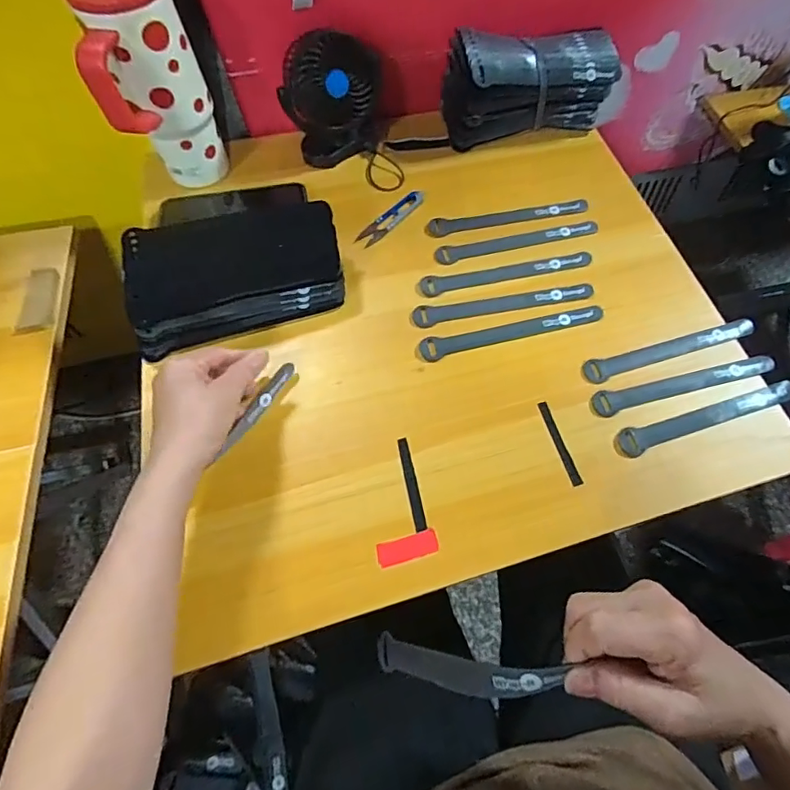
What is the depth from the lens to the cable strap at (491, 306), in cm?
55.6
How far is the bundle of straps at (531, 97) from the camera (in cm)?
66.9
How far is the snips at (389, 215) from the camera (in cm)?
60.8
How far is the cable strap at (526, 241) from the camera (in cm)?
60.0
